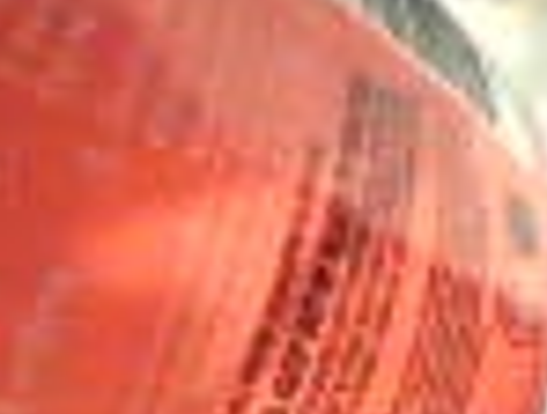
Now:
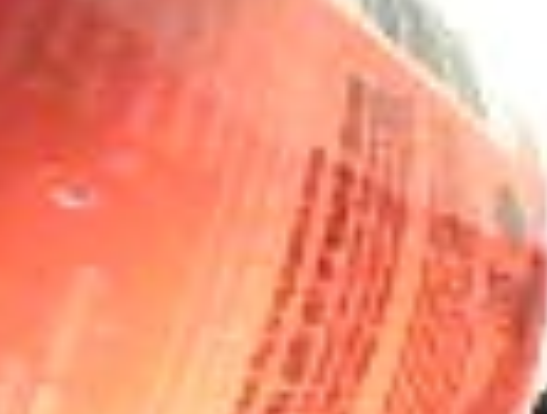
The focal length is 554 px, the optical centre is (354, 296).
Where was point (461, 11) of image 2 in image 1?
[525, 125]
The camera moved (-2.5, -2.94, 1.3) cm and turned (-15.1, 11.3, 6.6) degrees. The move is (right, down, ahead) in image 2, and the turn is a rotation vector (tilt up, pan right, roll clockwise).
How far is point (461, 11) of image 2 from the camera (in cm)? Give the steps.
Match in image 1: (525, 125)
Lens distortion: too large to triangulate
Estimated depth ≈ 21.1 cm
